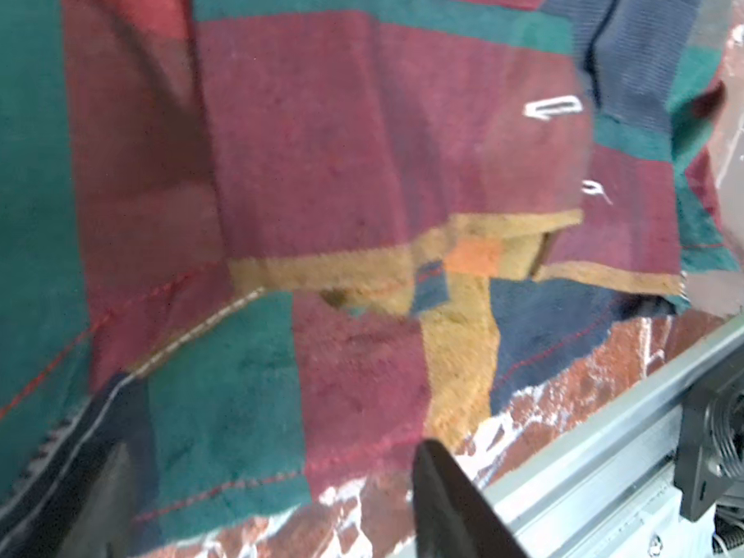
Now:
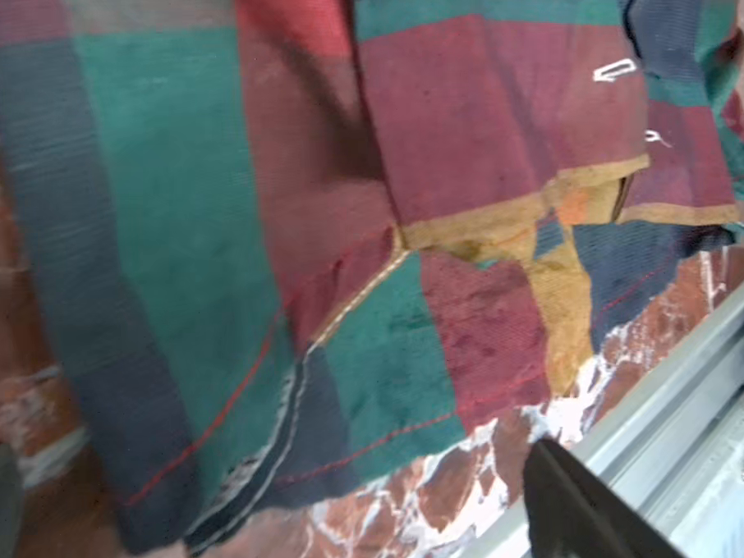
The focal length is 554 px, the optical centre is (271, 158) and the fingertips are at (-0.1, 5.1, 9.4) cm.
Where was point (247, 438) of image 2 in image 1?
out of view
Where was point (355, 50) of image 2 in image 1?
[192, 32]
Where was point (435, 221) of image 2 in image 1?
[270, 262]
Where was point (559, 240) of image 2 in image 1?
[443, 297]
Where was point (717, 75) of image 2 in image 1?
[686, 129]
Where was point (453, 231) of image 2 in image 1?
[291, 277]
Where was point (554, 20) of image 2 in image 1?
[482, 36]
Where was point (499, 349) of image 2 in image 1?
[369, 405]
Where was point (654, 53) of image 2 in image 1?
[616, 94]
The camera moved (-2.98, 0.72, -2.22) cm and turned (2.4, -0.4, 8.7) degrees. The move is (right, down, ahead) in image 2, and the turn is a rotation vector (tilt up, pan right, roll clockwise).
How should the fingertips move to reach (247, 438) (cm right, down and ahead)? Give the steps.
Match in image 1: out of view, so can't triangulate
Depth by eye ≈ 10.8 cm
Right of the camera ≈ -0.5 cm
Down from the camera ≈ 5.1 cm
Offset = (right, down, depth) - fingertips = (-0.5, 5.1, 10.8) - (-0.1, 5.1, 9.4) = (-0.4, 0.0, 1.4) cm
Is that point where the fingertips would close? maybe
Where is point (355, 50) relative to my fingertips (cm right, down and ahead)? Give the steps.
Match in image 1: (192, 32)
Lens distortion: small
Without the rotation = (192, 32) rotated by (-2.4, 0.4, -8.7) degrees = (180, 69)
Parallax in x = 180 - 355 = -175 px
Pixels from centre = 180 - 271 = -91 px
Depth = (focal length · move right - pixels from centre · move ahead) / parallax = (554 · (-2.98) - (-91) · (-2.22)) / (-175) = (-1650.92 - 202.02) / (-175) = -1852.94 / (-175) = 10.6 cm
Right of the camera ≈ 1.6 cm
Down from the camera ≈ -1.9 cm
Offset = (right, down, depth) - fingertips = (1.6, -1.9, 10.6) - (-0.1, 5.1, 9.4) = (1.7, -7.0, 1.2) cm
Is that point where the fingertips would close? no
